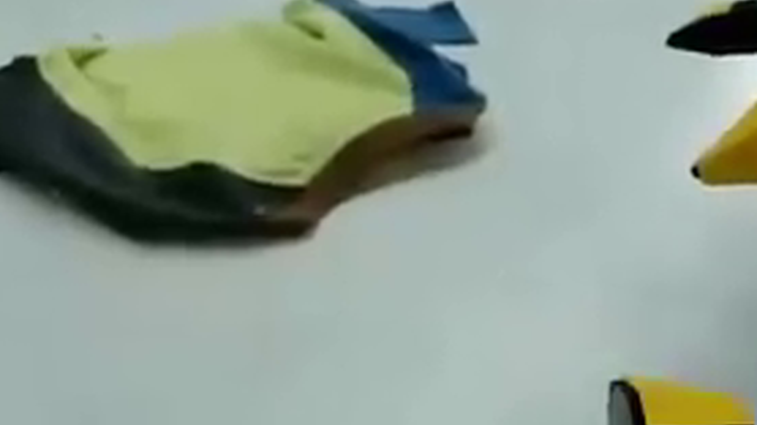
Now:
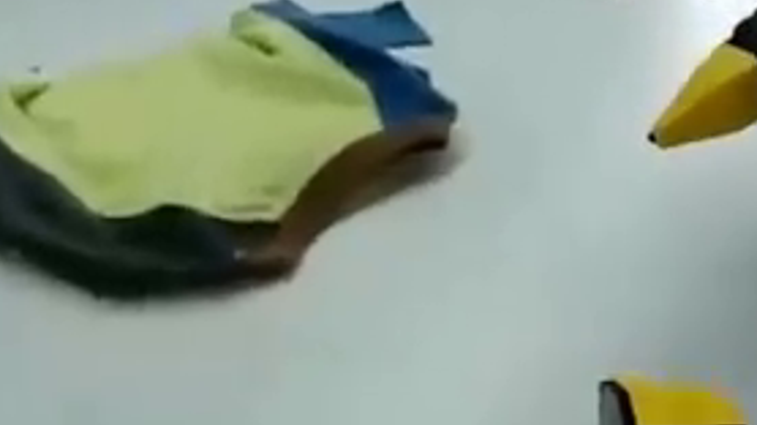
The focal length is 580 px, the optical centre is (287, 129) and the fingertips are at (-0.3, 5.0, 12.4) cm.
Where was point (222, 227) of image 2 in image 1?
[251, 187]
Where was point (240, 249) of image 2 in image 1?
[262, 205]
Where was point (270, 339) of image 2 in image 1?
[283, 290]
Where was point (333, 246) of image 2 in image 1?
[355, 214]
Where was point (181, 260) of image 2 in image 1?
[208, 211]
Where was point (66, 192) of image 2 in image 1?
[112, 144]
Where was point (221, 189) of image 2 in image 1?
[256, 153]
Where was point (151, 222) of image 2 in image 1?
[188, 177]
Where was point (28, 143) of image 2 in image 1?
[82, 98]
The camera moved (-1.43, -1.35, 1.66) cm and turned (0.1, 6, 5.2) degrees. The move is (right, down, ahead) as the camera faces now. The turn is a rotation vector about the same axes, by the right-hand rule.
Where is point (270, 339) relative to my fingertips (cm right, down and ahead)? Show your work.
In image 1: (283, 290)
Lens distortion: too large to triangulate
Depth by eye ≈ 22.1 cm
Right of the camera ≈ -0.6 cm
Down from the camera ≈ 8.4 cm
From the fingertips = (right, down, depth) − fingertips = (-0.6, 8.4, 22.1) − (-0.3, 5.0, 12.4) = (-0.3, 3.4, 9.7) cm
Between the fingers? no
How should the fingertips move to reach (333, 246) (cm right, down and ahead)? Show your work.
In image 1: (355, 214)
Lens distortion: small
With the camera's turn undone = (355, 214) rotated by (-0.1, -6, -5.2) degrees = (301, 211)
Disparity in y = 211 − 246 = -35 px
Pixels from centre = 211 − 129 = 82 px
Depth = (focal length × move down − pixels from centre × move ahead) ÷ disparity = (580 × (-1.35) − 82 × 1.66) ÷ (-35) = (-783 − 136.12) ÷ (-35) = -919.12 ÷ (-35) = 26.3 cm
Right of the camera = (x − centre x) × depth ÷ focal length = (333 − 287) × 26.3 ÷ 580 = 2.1 cm
Down from the camera = (y − centre y) × depth ÷ focal length = (246 − 129) × 26.3 ÷ 580 = 5.3 cm
From the fingertips = (right, down, depth) − fingertips = (2.1, 5.3, 26.3) − (-0.3, 5.0, 12.4) = (2.4, 0.3, 13.9) cm
Between the fingers? no
